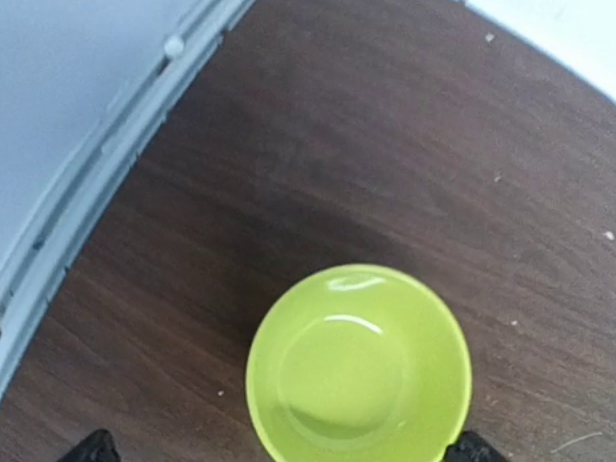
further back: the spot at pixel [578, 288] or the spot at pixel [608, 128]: spot at pixel [608, 128]
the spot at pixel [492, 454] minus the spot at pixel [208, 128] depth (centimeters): -21.2
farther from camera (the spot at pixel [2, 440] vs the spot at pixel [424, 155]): spot at pixel [424, 155]
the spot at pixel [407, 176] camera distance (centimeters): 30.9
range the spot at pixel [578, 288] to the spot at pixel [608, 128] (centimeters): 19.4
